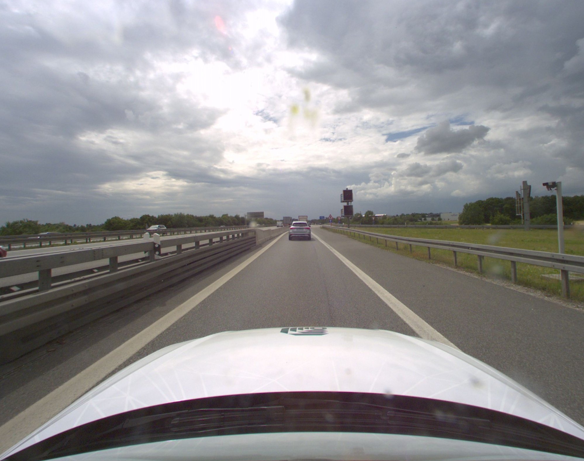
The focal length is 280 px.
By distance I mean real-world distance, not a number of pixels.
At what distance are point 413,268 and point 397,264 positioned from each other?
40.4 inches

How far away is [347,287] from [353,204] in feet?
117

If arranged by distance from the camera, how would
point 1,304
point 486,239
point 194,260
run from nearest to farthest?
point 1,304 → point 194,260 → point 486,239

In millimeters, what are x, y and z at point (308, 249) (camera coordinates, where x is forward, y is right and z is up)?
(15732, 930, -1002)

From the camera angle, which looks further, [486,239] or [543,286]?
[486,239]

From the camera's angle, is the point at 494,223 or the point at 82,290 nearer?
the point at 82,290

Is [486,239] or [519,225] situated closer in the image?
[486,239]

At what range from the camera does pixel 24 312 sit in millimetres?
3261

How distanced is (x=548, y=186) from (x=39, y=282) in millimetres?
11092

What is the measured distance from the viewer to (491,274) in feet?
24.7

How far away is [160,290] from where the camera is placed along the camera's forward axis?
6.50 metres

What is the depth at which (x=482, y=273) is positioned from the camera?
766 centimetres

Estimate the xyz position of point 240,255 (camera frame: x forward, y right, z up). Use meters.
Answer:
(13.13, -2.37, -1.14)

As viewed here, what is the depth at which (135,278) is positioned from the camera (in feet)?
17.1

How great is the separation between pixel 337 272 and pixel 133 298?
5188mm

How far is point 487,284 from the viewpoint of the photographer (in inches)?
248

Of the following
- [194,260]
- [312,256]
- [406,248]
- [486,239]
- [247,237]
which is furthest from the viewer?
[486,239]

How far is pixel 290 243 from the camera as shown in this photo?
2017 centimetres

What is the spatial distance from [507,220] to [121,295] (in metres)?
66.3

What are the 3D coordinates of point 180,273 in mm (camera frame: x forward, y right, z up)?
(7411, -2850, -1086)

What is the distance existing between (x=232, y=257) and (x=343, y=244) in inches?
367

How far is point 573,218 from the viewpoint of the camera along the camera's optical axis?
4808 cm

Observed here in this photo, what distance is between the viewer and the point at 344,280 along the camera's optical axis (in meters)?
7.12
